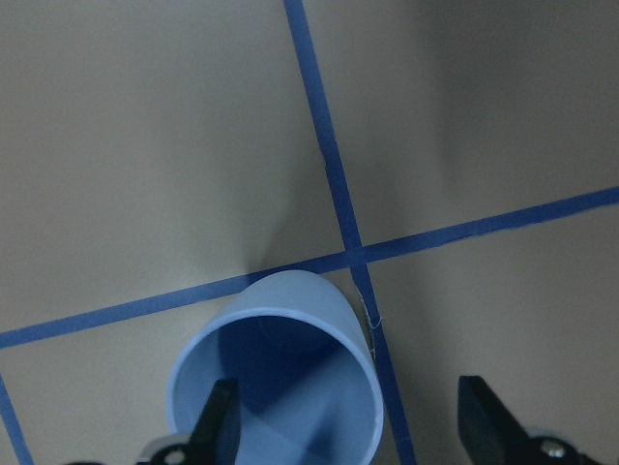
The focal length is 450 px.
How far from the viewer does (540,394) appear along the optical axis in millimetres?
258

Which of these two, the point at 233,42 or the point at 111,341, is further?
the point at 111,341

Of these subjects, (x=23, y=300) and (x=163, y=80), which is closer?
(x=163, y=80)

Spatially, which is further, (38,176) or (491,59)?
(38,176)

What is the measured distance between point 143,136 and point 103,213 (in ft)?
0.166

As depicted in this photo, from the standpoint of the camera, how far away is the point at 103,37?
0.785ft

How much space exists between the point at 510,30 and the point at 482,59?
0.019 m

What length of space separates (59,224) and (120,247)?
38 millimetres

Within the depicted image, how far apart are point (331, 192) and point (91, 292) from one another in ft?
0.499

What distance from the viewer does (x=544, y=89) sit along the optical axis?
0.231m

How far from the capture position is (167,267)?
257mm

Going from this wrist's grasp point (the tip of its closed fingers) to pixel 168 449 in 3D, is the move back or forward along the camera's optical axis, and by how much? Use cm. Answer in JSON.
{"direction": "back", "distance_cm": 5.4}

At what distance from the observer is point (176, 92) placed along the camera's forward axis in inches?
9.51

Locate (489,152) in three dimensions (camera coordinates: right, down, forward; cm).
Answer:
(9.4, -4.2, 23.8)

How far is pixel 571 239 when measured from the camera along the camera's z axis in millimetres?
243

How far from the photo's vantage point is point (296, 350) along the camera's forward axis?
256mm

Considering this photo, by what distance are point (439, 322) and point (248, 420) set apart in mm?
120

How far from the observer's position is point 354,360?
21.6 centimetres

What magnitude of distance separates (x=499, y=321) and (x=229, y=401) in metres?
0.175

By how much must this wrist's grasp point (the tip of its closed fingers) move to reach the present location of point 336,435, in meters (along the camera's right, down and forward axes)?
(-0.003, 0.025, 0.023)

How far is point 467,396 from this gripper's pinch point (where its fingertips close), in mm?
42

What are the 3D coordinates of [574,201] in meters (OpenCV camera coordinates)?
(0.140, -0.016, 0.240)

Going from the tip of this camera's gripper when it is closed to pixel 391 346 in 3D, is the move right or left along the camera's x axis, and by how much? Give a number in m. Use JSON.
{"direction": "right", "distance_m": 0.033}

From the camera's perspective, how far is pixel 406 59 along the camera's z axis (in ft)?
0.763

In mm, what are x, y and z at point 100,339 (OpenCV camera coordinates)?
(-128, 64, 267)
